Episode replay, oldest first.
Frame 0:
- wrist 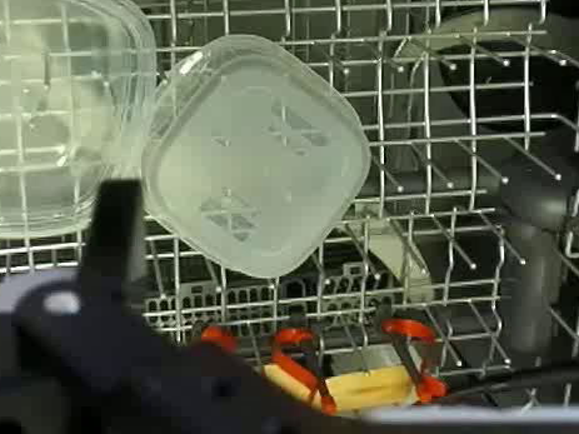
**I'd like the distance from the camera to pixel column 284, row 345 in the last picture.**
Looks like 815 millimeters.

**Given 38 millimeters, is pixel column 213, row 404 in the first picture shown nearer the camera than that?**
No.

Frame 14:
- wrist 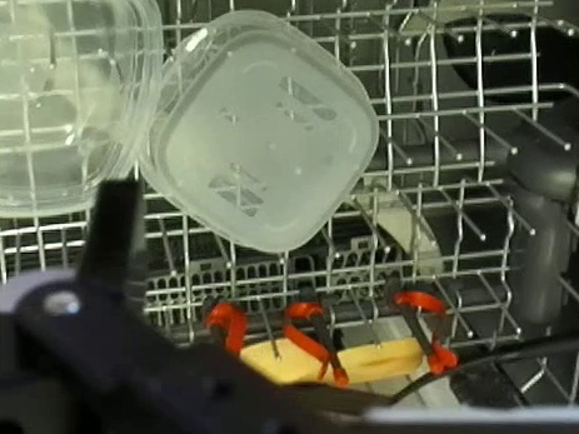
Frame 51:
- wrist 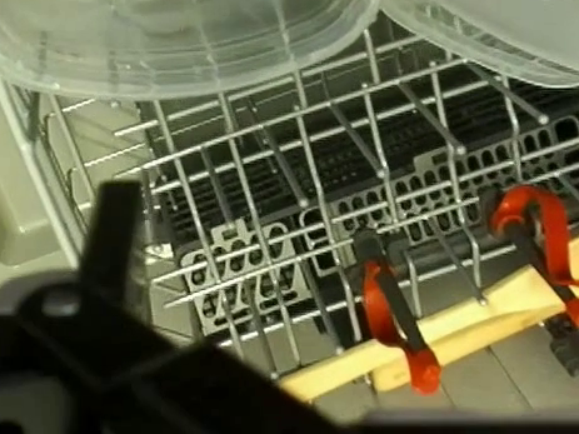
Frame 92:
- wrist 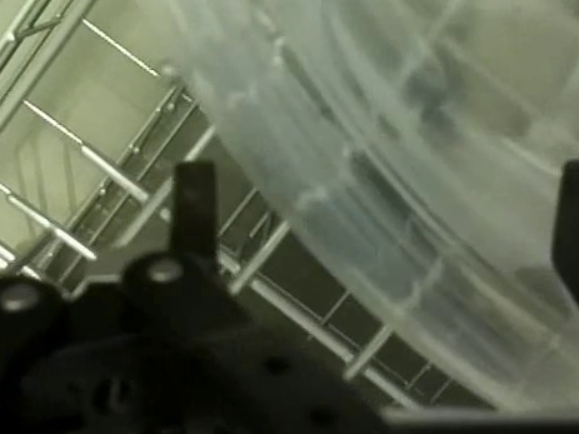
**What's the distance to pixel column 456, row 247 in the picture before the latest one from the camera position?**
571 millimeters.

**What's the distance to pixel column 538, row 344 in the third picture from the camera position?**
625 millimeters.

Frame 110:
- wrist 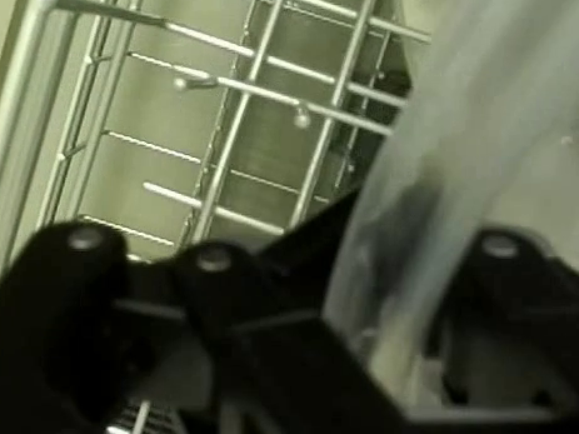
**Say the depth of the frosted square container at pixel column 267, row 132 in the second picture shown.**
Looks like 645 millimeters.

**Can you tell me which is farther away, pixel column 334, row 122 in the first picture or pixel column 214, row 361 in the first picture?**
My answer is pixel column 334, row 122 in the first picture.

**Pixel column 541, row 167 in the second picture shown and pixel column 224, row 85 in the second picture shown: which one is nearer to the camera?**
Pixel column 224, row 85 in the second picture shown is in front.

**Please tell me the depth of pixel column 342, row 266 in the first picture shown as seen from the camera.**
It's about 864 millimeters away.

